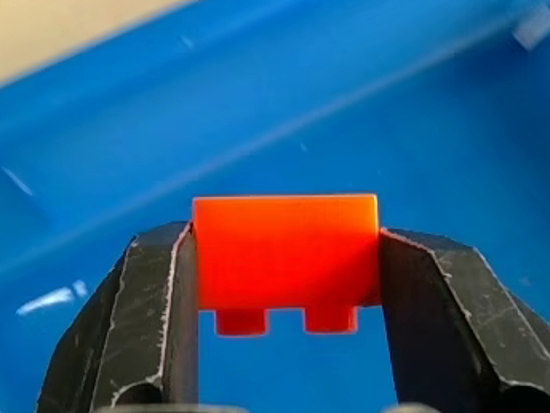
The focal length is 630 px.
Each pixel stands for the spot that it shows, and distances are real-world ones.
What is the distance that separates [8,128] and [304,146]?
0.09 meters

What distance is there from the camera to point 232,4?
12.4cm

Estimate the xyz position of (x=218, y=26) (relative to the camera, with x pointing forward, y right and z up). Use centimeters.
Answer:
(12.2, -1.1, 3.4)

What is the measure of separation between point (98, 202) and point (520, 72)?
127 mm

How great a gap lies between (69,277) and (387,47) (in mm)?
103

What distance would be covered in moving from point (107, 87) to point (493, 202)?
0.11 metres

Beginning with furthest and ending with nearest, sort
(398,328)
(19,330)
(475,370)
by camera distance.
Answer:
(19,330) > (398,328) > (475,370)

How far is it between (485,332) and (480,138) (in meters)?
0.13

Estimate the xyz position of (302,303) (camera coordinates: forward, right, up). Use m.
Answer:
(0.107, 0.005, -0.016)

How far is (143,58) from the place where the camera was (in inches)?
4.68

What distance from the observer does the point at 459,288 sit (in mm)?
76

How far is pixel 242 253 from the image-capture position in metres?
0.11

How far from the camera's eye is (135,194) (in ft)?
0.54

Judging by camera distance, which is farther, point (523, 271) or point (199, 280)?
point (523, 271)

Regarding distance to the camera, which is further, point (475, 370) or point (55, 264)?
point (55, 264)

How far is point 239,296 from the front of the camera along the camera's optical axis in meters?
0.11

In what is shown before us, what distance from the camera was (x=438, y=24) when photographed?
0.17 metres

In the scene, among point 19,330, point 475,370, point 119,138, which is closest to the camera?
point 475,370

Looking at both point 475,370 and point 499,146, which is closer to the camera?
point 475,370

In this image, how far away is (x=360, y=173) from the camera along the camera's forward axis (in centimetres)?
17.9

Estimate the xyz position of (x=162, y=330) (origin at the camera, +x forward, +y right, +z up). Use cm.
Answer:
(6.7, -1.2, -1.3)

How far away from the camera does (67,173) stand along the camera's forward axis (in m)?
0.14

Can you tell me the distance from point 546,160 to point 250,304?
0.12 meters
